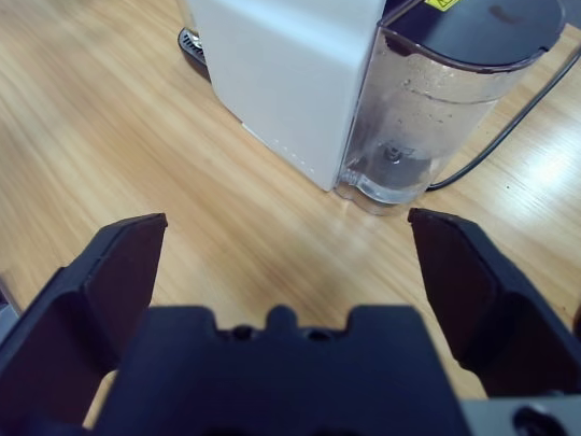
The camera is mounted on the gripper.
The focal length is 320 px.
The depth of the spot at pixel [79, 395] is 2.8 in.
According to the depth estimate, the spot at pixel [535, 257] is 11.5 in from the camera.
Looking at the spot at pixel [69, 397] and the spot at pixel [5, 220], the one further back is the spot at pixel [5, 220].
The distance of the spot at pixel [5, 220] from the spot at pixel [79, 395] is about 12.8 in.
